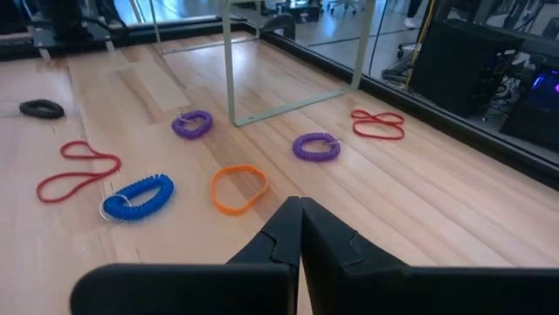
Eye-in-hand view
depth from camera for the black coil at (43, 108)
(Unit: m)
In camera coordinates, the black coil at (43, 108) has a depth of 0.365 meters.
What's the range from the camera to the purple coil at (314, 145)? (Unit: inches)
The distance from the camera to the purple coil at (314, 145) is 13.0 inches.
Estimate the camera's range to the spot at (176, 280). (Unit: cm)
In camera coordinates, the spot at (176, 280) has a depth of 3.4 centimeters.
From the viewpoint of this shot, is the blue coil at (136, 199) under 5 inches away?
no
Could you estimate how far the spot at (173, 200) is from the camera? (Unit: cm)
Measured from the camera, the spot at (173, 200) is 25.7 centimeters away.
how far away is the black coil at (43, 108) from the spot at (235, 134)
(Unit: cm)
A straight line from the spot at (235, 134) to the black coil at (43, 108) would be 25.7 centimeters long.
